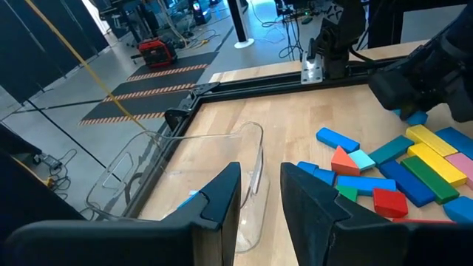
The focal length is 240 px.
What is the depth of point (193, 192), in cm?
43.4
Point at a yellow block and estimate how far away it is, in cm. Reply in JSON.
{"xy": [419, 134], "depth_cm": 37.4}
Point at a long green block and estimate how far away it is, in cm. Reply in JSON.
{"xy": [446, 193], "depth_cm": 29.6}
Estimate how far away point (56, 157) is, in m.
2.55
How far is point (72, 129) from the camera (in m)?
2.99
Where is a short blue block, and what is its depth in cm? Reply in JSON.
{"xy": [327, 136], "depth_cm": 42.9}
